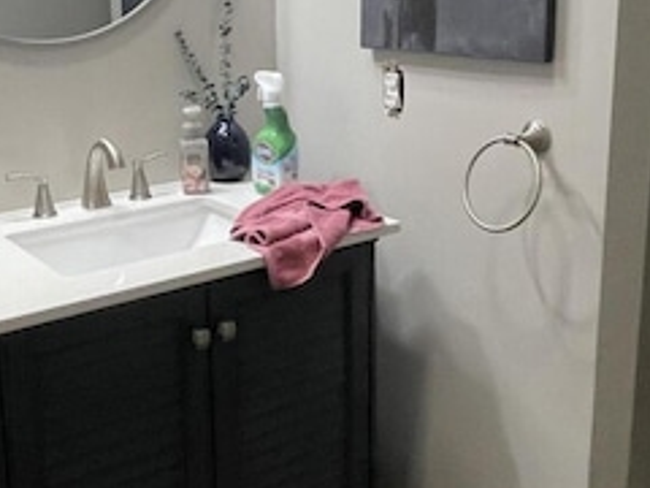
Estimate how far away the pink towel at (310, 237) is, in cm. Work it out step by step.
Edges: (262, 264), (361, 186)
Real size ≈ 21.9 cm
Size in the image = sqrt((361 - 262)^2 + (264 - 186)^2) = 126 px
Focal length ≈ 920 px
Depth = focal length * real size / size in the image = 920 * 21.9 / 126 = 159.9 cm
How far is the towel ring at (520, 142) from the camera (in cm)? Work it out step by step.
Edges: (505, 132), (505, 235)
Real size ≈ 16.9 cm
Size in the image = 235 - 132 = 103 px
Depth = focal length * real size / size in the image = 920 * 16.9 / 103 = 151.0 cm
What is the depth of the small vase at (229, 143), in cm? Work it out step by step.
Edges: (226, 111), (232, 183)
Real size ≈ 15.5 cm
Size in the image = sqrt((232 - 226)^2 + (183 - 111)^2) = 72 px
Depth = focal length * real size / size in the image = 920 * 15.5 / 72 = 198.1 cm
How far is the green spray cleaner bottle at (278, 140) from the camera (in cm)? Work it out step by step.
Edges: (272, 69), (272, 191)
Real size ≈ 25.0 cm
Size in the image = 191 - 69 = 122 px
Depth = focal length * real size / size in the image = 920 * 25.0 / 122 = 188.5 cm
